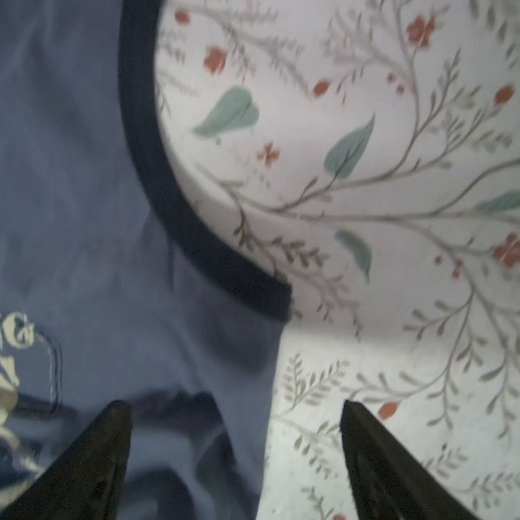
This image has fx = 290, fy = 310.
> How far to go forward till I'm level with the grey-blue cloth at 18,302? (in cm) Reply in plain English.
Moving straight along its axis, the tool tip reaches the level of the grey-blue cloth at 18,302 after 6.0cm.
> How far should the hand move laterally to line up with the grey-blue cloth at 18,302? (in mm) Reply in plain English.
The arm's lateral step to align the jaws with the grey-blue cloth at 18,302 is 113mm left.
